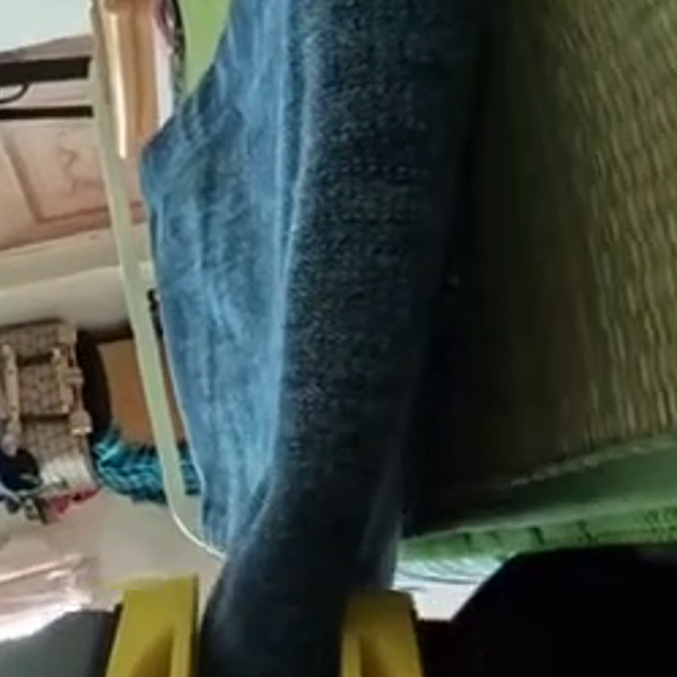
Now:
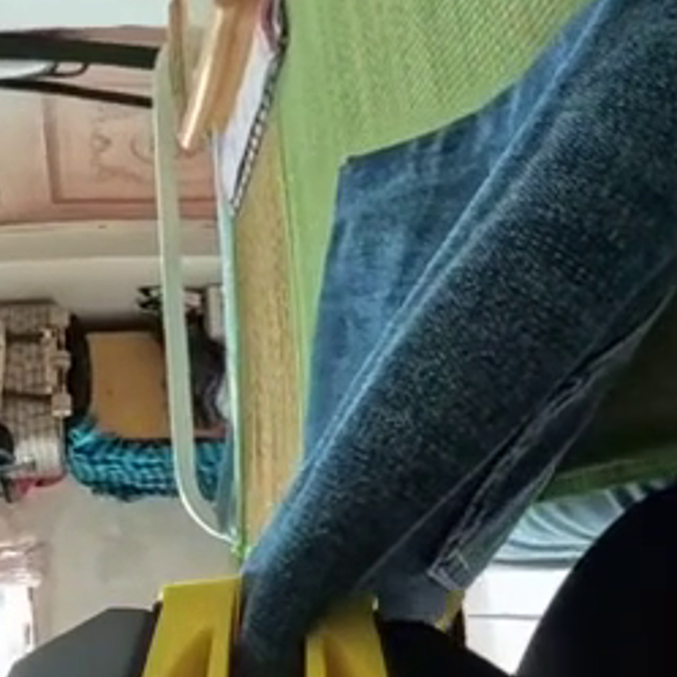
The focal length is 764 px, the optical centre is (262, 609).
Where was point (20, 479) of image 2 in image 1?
[54, 499]
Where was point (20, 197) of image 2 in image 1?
[2, 224]
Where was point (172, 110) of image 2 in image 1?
[107, 116]
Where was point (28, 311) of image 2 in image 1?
[35, 333]
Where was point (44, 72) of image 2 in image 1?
out of view
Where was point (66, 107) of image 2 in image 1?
[21, 130]
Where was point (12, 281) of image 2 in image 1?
[14, 306]
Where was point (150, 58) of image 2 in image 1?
[84, 67]
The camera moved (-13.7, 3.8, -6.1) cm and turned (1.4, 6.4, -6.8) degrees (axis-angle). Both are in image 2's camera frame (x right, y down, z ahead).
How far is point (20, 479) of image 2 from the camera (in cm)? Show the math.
Match in image 1: (54, 499)
Lens distortion: too large to triangulate
Estimated depth ≈ 300.7 cm
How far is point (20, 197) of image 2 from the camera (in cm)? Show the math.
Match in image 1: (2, 224)
Lens distortion: too large to triangulate
Estimated depth ≈ 208.1 cm
